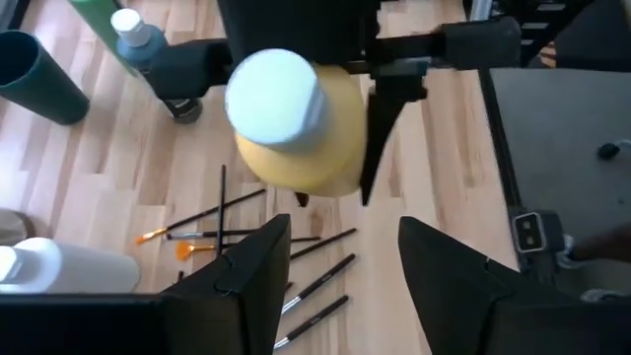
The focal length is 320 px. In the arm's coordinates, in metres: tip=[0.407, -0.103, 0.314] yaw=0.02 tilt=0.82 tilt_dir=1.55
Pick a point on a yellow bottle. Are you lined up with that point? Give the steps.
Yellow bottle: at (295, 124)
Where the gripper would land, going straight down: (318, 310)
Gap right in the picture ≈ -0.017 m
Gap up in the picture ≈ 0.017 m
Picture right, in the arm's axes = (cos(yaw), sin(yaw)) = (cos(0.02), sin(0.02)) = (1.000, 0.020)
Picture up, in the arm's axes = (-sin(yaw), cos(yaw)) = (-0.020, 1.000)
Move = gap right · picture right + gap up · picture up = -0.017 · (1.000, 0.020) + 0.017 · (-0.020, 1.000) = (-0.017, 0.017) m
Target = tip + move = (0.407, -0.103) + (-0.017, 0.017) = (0.390, -0.086) m
Length of the move = √((-0.017)² + 0.017²) = 0.024 m
Lined up (within 0.02 m)? 0.024 ≥ 0.02, so no
